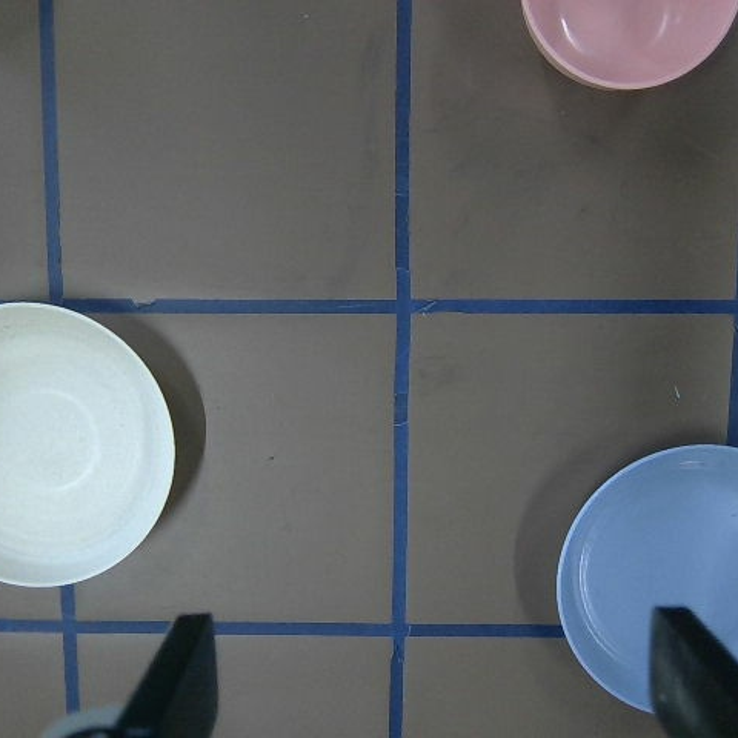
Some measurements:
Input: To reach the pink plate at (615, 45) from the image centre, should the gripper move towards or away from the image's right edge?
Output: towards
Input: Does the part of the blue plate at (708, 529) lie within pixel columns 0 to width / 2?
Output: no
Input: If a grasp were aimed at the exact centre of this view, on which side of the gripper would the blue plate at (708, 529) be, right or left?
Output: right
